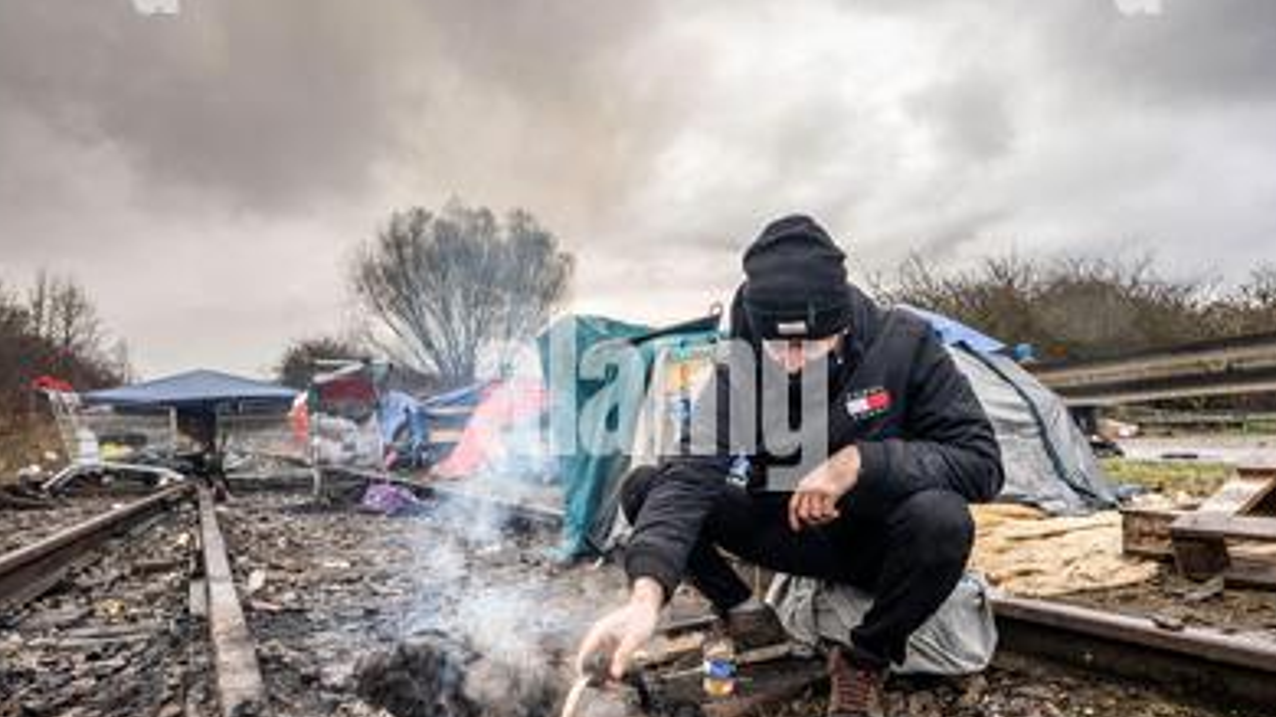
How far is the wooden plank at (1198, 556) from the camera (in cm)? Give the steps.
Edge pixels: (1173, 558), (1230, 558)
Physical span ≈ 26.3 cm
Apparent span = 1230 − 1173 = 57 px
Focal length ≈ 780 px
Depth = focal length × physical span ÷ apparent span = 780 × 26.3 ÷ 57 = 359.9 cm
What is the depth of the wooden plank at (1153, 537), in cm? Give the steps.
Edge pixels: (1119, 513), (1181, 513)
Physical span ≈ 31.9 cm
Apparent span = 1181 − 1119 = 62 px
Depth = focal length × physical span ÷ apparent span = 780 × 31.9 ÷ 62 = 401.3 cm
